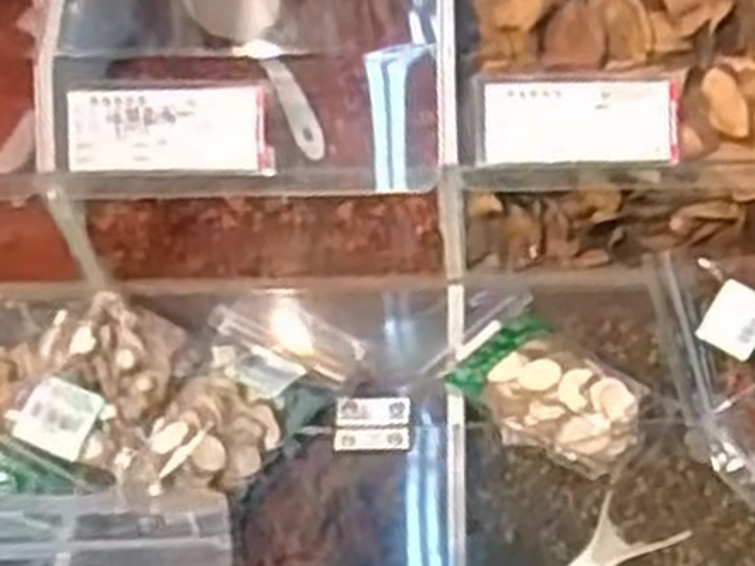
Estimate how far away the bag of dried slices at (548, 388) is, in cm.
63.7
